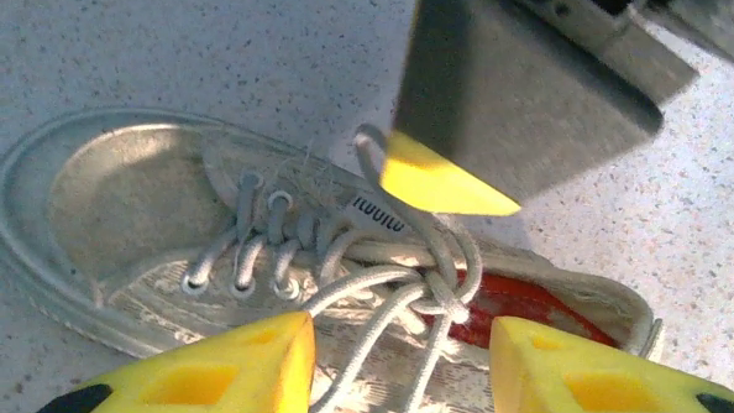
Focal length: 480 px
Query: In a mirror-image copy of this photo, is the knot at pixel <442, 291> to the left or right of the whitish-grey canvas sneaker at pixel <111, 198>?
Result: left
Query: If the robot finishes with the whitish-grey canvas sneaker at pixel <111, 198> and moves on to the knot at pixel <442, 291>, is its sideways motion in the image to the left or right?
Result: right
